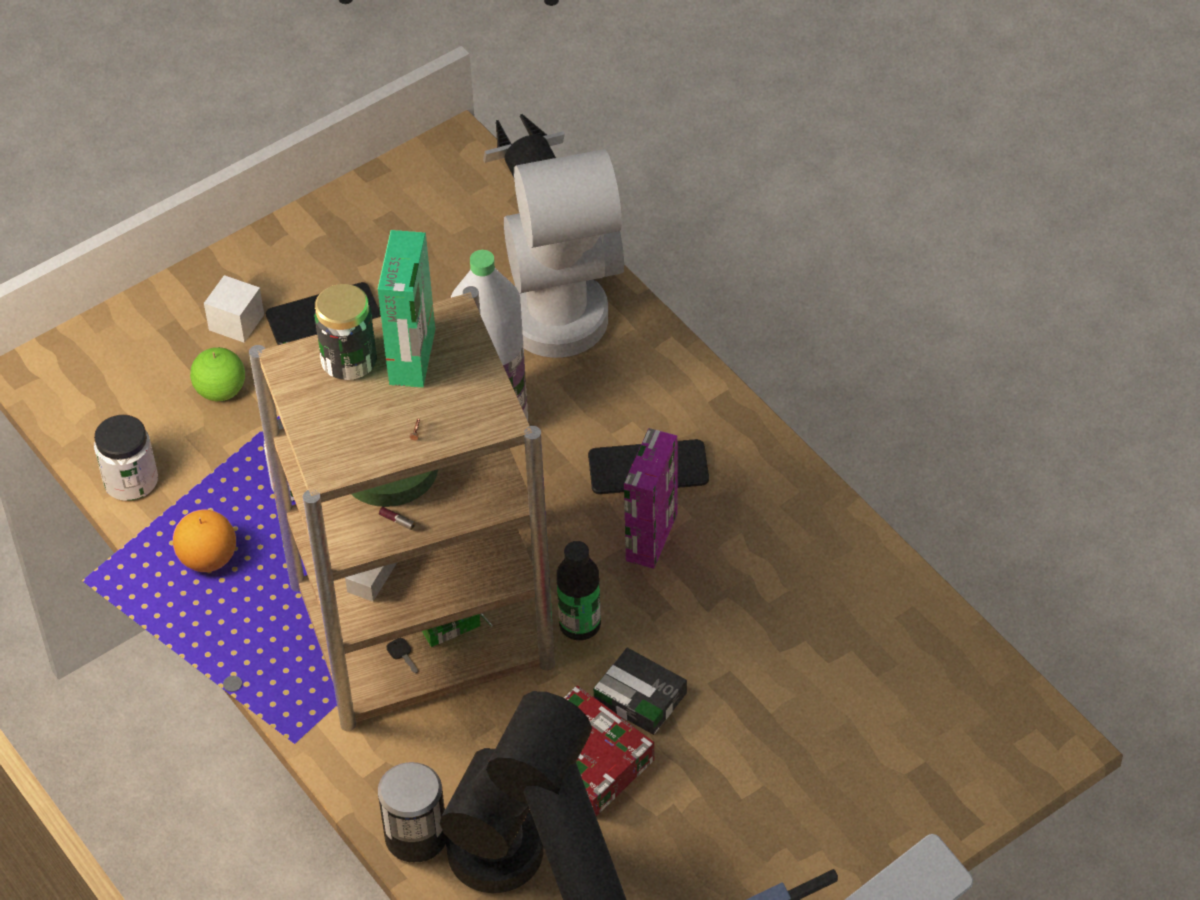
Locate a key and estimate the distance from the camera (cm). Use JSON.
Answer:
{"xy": [401, 652], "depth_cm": 359.3}

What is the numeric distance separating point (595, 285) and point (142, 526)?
2.256ft

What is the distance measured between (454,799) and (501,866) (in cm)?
11.6

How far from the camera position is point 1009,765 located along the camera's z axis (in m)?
3.495

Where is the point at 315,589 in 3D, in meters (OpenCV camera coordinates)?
(-0.337, 0.165, 3.479)

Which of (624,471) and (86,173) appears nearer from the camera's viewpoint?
(624,471)

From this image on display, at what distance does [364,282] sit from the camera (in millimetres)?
3990

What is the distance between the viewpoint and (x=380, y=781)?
3374 mm

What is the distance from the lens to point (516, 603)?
3.638 meters

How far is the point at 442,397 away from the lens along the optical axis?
3.281m

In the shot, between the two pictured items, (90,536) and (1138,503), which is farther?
(1138,503)

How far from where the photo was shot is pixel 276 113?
523.6cm

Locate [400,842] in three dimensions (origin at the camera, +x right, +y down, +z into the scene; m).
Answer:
(-0.231, 0.454, 3.393)

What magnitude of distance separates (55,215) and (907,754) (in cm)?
219.7

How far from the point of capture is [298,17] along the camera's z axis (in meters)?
5.391

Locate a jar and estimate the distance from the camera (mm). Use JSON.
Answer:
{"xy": [345, 332], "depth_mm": 3234}

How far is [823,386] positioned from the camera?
481.3 cm

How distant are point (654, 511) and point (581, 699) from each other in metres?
0.254

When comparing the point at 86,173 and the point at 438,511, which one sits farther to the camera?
the point at 86,173
